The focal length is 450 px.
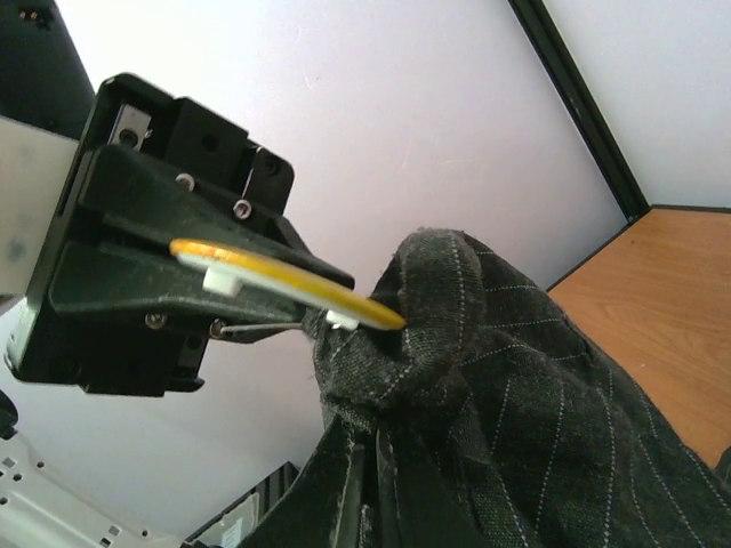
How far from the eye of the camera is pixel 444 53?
0.67m

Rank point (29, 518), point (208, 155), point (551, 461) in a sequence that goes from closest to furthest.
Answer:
1. point (551, 461)
2. point (208, 155)
3. point (29, 518)

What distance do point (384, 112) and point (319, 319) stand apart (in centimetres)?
63.6

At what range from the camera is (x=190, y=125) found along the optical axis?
14.9cm

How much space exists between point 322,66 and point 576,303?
0.49 metres

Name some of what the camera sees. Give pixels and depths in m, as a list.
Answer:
- garment (514, 377): 0.109 m
- brooch (286, 277): 0.068 m

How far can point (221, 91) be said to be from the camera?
24.57 inches

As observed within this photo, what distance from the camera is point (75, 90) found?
18.4 cm

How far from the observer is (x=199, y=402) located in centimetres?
70.4

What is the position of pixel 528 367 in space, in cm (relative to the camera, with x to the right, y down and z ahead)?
(4.1, 2.4, 11.1)

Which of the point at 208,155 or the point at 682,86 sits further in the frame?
the point at 682,86

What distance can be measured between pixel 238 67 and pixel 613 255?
23.92 inches

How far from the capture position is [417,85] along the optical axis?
0.67 meters

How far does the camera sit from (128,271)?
0.11 metres

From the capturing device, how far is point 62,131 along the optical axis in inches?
7.14

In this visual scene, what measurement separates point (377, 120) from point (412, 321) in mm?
637

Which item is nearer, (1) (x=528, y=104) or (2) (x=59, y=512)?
(2) (x=59, y=512)

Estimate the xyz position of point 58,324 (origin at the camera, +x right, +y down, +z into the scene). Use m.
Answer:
(-0.088, 0.015, 0.126)
